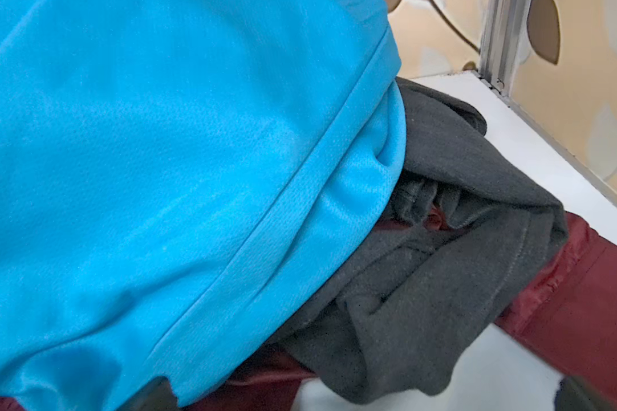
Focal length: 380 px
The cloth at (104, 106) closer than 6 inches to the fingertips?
Yes

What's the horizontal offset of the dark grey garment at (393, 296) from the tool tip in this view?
Right: 0.6 inches

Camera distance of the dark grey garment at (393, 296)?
6.9 inches

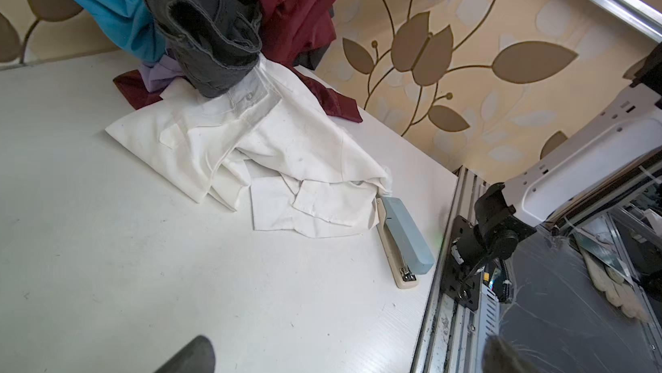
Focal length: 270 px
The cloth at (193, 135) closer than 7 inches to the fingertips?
No

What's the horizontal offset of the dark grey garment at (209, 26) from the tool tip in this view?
Left: 5.9 inches

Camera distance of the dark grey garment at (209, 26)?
11.7 inches

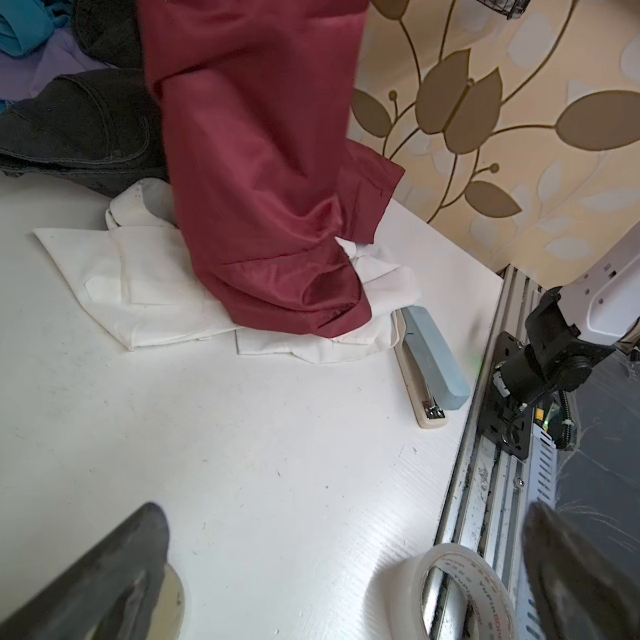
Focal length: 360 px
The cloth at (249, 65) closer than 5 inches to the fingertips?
No

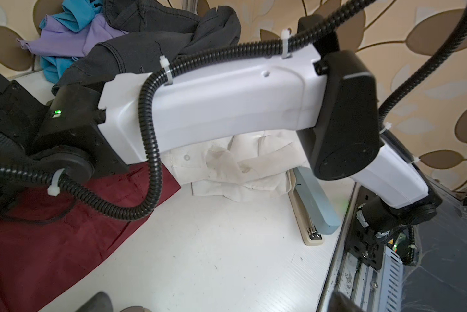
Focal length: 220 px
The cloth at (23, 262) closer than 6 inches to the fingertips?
No

